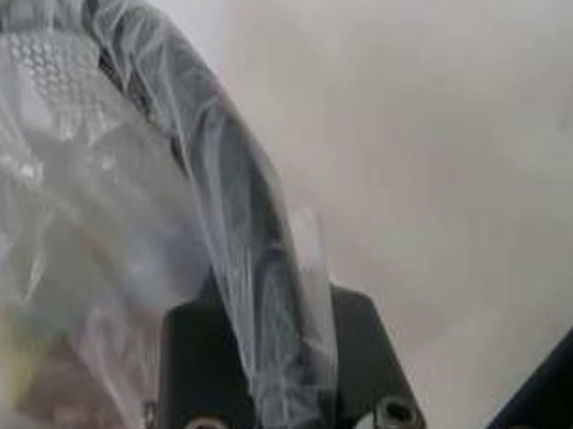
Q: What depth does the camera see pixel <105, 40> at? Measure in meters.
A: That's 0.12 m.
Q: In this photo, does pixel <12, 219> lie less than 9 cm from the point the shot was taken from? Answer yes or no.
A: no
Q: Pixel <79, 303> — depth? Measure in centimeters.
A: Pixel <79, 303> sits about 17 cm away.
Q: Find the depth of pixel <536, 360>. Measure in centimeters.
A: The depth is 51 cm.
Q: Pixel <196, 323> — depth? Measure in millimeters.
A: The depth is 117 mm.
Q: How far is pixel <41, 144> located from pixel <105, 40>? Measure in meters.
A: It's about 0.04 m.
